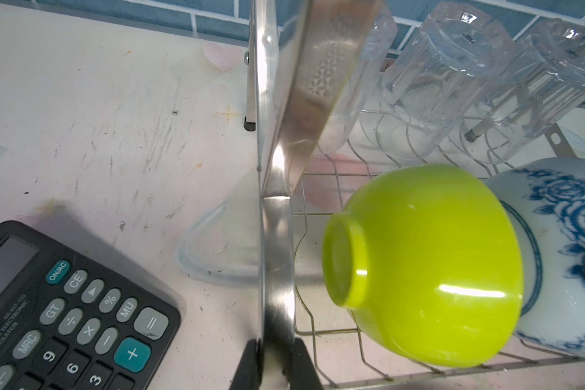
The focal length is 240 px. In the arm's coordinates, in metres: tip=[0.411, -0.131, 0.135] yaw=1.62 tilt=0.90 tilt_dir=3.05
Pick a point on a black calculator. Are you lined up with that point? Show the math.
Black calculator: pixel (41, 317)
Going straight down, the gripper lands at: (271, 350)
Offset right in the image ≈ -0.144 m
Offset up in the image ≈ 0.015 m
Image right, in the arm's axes = (cos(yaw), sin(yaw)) = (cos(1.62), sin(1.62)) = (-0.049, 0.999)
Image up, in the arm's axes = (-sin(yaw), cos(yaw)) = (-0.999, -0.049)
Move = offset right × image right + offset up × image up = -0.144 × (-0.049, 0.999) + 0.015 × (-0.999, -0.049) = (-0.008, -0.145) m
Target = tip + move = (0.411, -0.131) + (-0.008, -0.145) = (0.403, -0.276) m
Distance to move = √((-0.008)² + (-0.145)²) = 0.145 m
Lined up (within 0.02 m)? 0.145 ≥ 0.02, so no
